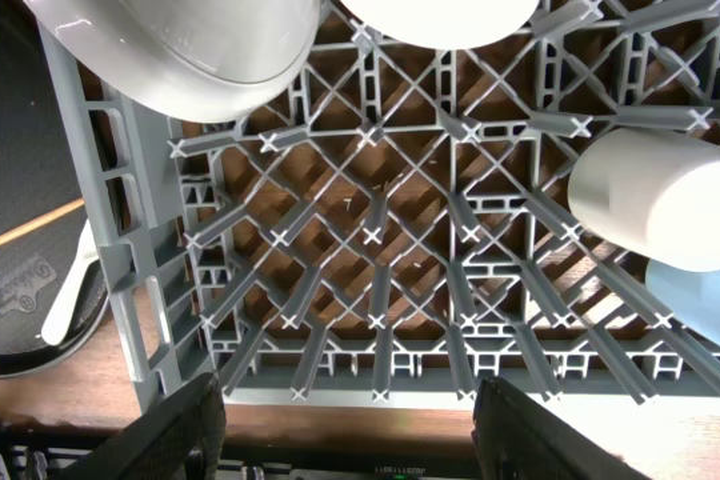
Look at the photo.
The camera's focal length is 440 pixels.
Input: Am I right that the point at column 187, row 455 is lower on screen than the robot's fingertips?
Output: Yes.
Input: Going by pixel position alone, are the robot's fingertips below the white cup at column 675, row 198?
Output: Yes.
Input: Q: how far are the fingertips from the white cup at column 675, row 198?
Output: About 7.1 inches from the white cup at column 675, row 198.
